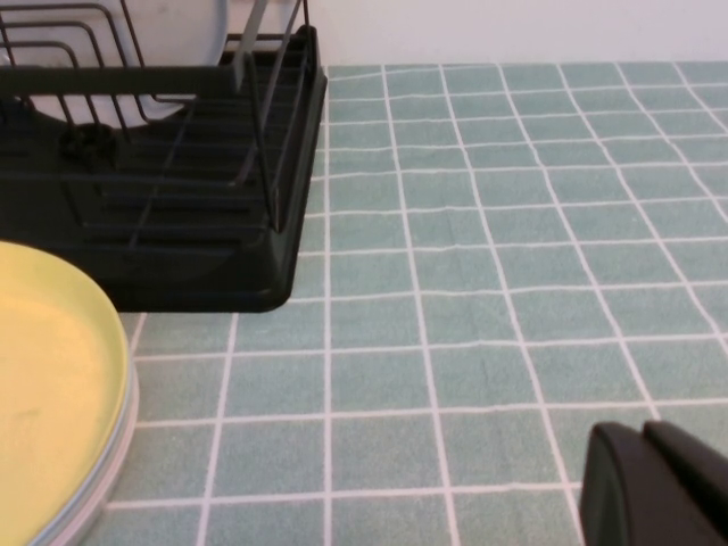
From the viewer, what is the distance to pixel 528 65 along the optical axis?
22.89 inches

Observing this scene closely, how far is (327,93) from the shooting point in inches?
21.66

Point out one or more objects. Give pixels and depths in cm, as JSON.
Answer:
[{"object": "rack", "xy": [171, 228], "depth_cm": 37.4}]

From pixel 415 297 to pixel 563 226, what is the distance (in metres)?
0.11

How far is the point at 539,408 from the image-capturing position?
1.067 feet

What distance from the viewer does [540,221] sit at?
42.7 cm

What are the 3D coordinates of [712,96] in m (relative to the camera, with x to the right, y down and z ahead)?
(0.280, -0.145, 0.543)

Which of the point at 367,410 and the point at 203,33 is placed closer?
the point at 367,410

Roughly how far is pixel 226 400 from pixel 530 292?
0.17 m

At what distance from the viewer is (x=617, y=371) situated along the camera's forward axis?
34.2cm

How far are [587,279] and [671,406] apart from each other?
0.289 feet

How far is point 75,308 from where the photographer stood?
0.33m

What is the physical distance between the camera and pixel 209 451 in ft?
1.01

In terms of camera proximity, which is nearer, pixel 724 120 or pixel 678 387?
pixel 678 387

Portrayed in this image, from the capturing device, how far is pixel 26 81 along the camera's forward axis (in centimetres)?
30.1

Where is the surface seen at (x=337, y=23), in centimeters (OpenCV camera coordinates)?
(-1.4, -21.0, 56.2)

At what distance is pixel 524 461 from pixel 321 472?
90 millimetres

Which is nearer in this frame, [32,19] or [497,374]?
[497,374]
